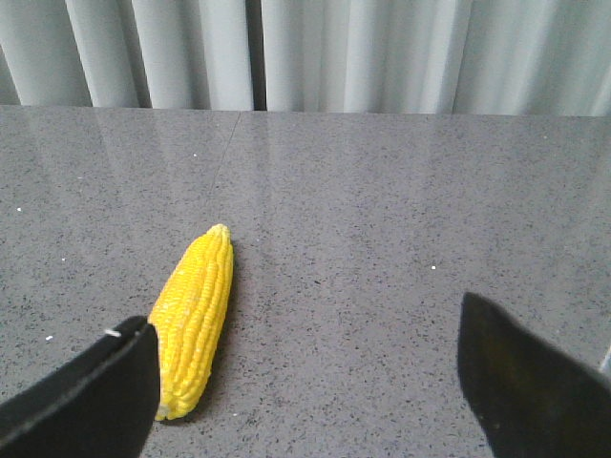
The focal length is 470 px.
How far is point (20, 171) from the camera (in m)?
0.559
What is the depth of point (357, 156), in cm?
59.1
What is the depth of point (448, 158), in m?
0.586
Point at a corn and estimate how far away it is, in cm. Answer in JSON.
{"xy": [187, 315], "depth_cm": 31.6}
